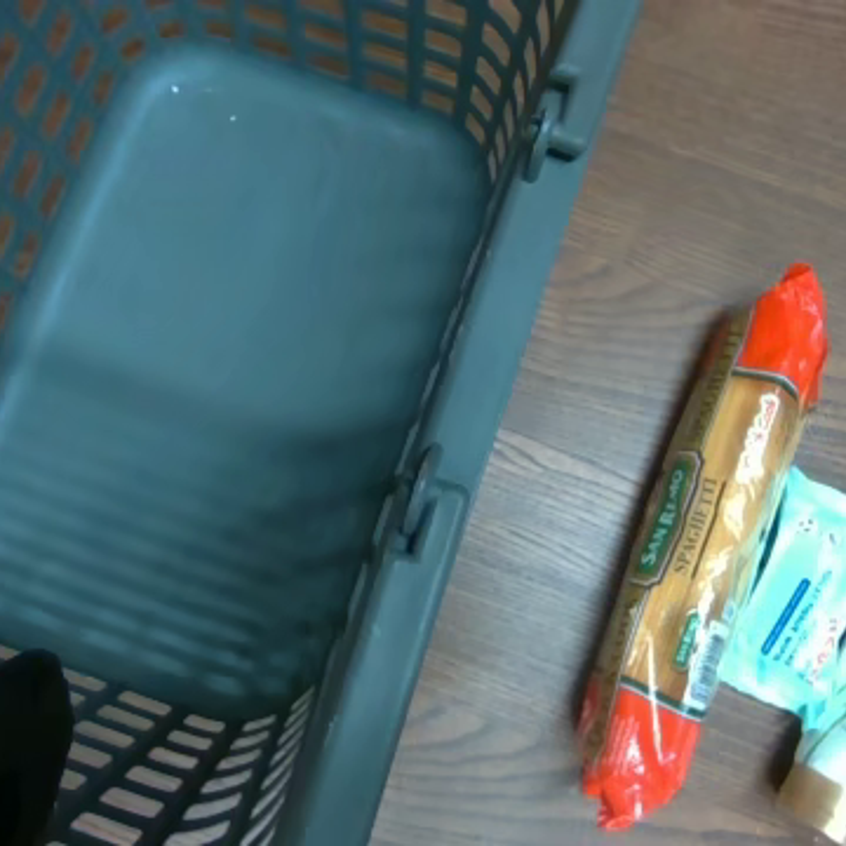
<question>my fingertips and the basket at x=135, y=243, less than 100cm apart? (Y/N)</question>
<answer>Y</answer>
<question>The green packet at x=835, y=548 sideways from the fingers: how far? Tell me briefly.</question>
<answer>20.9cm to the right, roughly.</answer>
<question>How far does the hand have to reach forward to get level with the green packet at x=835, y=548? Tell me briefly.</question>
<answer>28.0cm along the approach axis.</answer>
